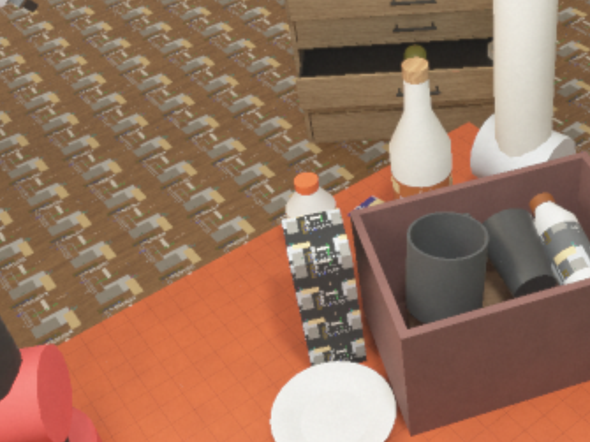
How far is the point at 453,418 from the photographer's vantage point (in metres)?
0.94

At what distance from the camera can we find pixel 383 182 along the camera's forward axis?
126.7cm

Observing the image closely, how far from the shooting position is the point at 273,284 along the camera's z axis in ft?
3.76

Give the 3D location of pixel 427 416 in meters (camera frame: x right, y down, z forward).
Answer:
(0.147, 0.215, 0.922)

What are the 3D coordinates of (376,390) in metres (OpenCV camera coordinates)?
(0.096, 0.196, 0.978)

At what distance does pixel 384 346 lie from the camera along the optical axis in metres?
0.96

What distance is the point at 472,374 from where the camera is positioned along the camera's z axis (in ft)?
2.92

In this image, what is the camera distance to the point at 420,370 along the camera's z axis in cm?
86.6

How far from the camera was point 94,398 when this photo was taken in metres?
1.05

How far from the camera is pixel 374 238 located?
1.00 meters

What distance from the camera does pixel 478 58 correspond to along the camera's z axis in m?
2.54
